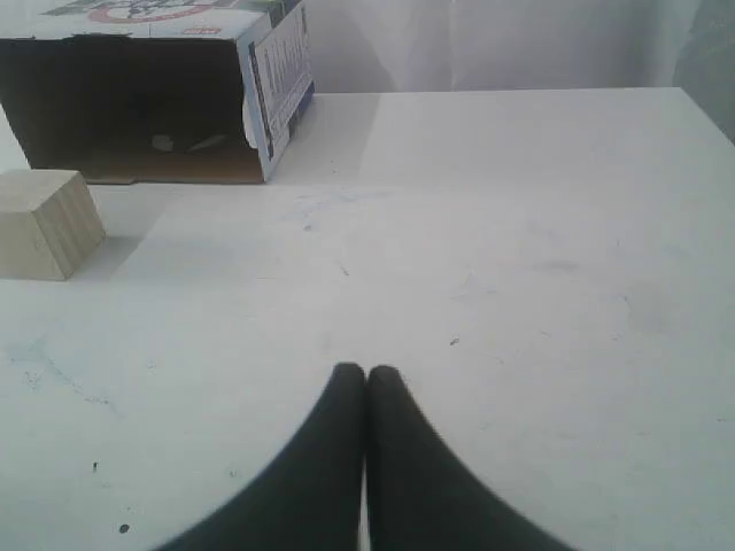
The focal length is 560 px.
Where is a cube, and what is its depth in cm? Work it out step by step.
Pixel: (44, 223)
Edges: (52, 170), (52, 280)
Size in the image = 280 - 170 = 110 px
Physical size ≈ 8.4 cm
Distance = focal length · physical size / size in the image = 560 · 8.4 / 110 = 42.8 cm
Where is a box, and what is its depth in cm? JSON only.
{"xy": [149, 103], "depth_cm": 69.2}
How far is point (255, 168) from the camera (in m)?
0.551
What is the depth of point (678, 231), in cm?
42.6
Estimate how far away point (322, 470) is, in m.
0.076
